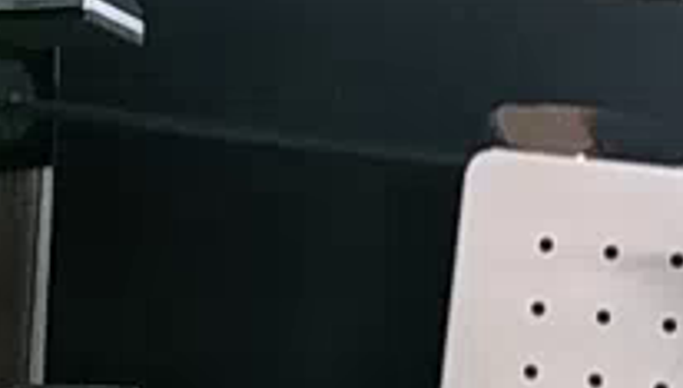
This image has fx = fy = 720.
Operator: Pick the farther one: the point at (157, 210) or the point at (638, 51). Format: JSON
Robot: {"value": "point at (157, 210)"}
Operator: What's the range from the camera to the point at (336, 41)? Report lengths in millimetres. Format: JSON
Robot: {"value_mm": 391}
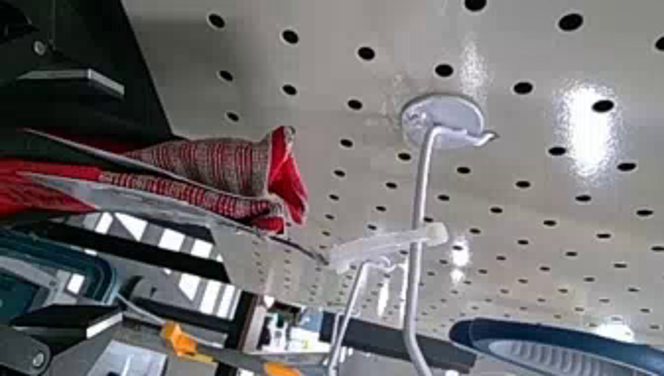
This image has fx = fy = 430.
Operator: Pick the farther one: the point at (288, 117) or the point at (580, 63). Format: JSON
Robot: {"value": "point at (288, 117)"}
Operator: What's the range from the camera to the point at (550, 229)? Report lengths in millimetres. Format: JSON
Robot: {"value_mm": 241}
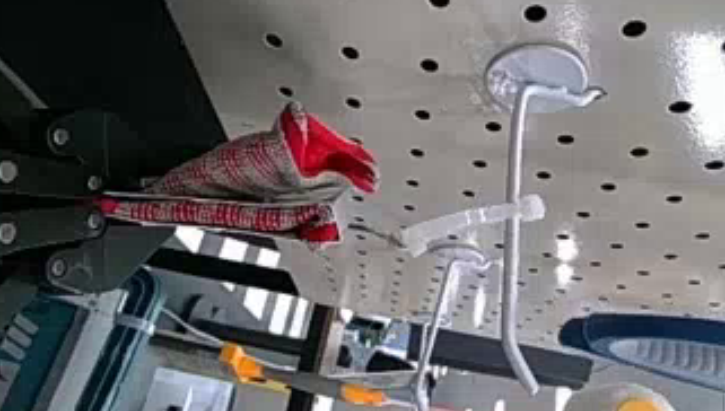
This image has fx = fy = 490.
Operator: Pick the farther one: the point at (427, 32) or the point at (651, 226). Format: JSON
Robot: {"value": "point at (651, 226)"}
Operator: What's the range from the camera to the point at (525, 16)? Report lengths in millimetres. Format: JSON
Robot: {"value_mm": 147}
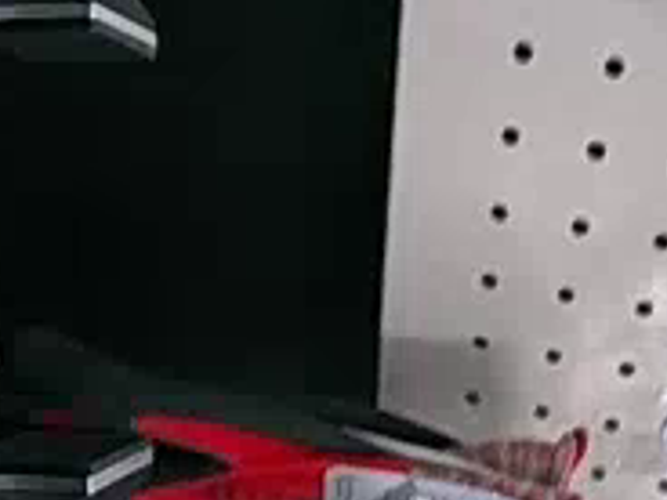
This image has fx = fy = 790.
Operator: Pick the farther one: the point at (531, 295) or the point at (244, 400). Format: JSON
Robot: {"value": "point at (531, 295)"}
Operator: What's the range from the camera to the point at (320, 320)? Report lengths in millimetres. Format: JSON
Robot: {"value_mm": 357}
